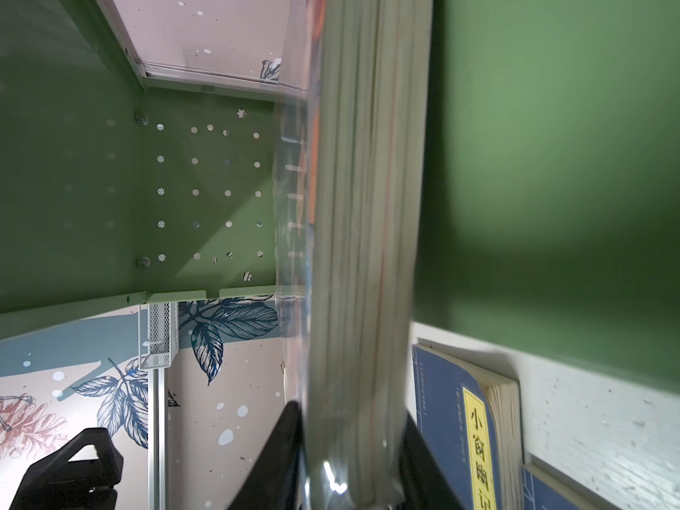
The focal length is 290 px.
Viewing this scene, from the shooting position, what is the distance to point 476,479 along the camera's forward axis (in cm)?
22.1

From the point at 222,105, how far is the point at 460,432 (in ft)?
1.208

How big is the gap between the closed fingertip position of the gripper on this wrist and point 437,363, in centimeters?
20.0

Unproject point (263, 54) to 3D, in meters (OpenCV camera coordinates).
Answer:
(-0.155, -0.382, 0.579)

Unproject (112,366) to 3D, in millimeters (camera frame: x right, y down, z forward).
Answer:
(-469, 216, 604)

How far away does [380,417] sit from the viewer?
0.229 feet

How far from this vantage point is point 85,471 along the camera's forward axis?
24.5 centimetres

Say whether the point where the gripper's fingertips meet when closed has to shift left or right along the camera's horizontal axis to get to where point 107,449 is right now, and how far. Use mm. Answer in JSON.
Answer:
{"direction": "left", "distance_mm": 191}

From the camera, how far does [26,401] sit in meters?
0.563

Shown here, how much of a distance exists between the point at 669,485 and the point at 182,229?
0.364m

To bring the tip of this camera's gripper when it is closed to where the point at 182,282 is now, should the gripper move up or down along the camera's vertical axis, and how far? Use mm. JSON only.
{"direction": "up", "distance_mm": 24}

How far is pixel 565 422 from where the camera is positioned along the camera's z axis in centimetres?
17.2

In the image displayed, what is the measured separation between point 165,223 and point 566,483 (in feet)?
1.188

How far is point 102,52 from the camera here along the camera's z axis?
22.0 cm

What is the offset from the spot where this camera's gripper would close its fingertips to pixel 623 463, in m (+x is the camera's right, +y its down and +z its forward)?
(0.145, 0.051, 0.050)

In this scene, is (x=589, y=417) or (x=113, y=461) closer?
(x=589, y=417)

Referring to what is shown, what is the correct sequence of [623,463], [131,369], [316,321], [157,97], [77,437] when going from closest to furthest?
[316,321], [623,463], [77,437], [157,97], [131,369]

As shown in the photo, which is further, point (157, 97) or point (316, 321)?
point (157, 97)

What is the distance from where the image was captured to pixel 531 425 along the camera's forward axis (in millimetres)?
193

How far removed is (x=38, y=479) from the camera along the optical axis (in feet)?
0.760

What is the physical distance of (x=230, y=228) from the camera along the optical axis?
29.7 cm

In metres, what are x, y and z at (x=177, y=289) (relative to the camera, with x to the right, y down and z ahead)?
(-0.156, 0.031, 0.280)

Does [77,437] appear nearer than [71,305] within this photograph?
No

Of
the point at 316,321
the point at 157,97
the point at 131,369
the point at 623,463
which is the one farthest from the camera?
the point at 131,369

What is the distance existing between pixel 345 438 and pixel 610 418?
0.169 metres
